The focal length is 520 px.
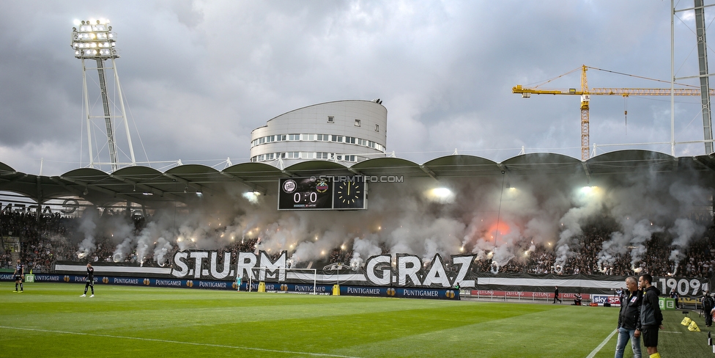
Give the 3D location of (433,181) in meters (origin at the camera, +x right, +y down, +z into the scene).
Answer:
(7.68, 0.26, 52.97)

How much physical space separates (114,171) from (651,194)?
5082 centimetres

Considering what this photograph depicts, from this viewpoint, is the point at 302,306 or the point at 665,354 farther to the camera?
the point at 302,306

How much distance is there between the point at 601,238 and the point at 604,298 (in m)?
13.5

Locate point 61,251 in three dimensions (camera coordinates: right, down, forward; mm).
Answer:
(-33784, 8247, 59750)

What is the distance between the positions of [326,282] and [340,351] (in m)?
33.9

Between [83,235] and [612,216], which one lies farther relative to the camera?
[83,235]

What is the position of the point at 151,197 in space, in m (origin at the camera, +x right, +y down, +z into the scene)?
(-25.49, 2.31, 64.62)

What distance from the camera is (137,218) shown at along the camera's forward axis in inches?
2569

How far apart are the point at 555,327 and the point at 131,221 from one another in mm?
58187

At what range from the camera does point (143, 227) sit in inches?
2517

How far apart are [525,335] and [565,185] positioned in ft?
129

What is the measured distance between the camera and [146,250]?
202ft

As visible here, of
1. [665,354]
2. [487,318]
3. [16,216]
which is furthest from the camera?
[16,216]

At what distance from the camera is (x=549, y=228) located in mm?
52188

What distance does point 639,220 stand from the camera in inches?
1861

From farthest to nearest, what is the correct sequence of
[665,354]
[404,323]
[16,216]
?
1. [16,216]
2. [404,323]
3. [665,354]

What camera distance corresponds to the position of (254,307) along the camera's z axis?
21.2m

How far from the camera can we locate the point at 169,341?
1046cm

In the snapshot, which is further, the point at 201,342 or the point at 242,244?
the point at 242,244

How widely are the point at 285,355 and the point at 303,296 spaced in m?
25.8

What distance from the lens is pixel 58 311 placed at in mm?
15992

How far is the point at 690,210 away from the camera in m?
46.9
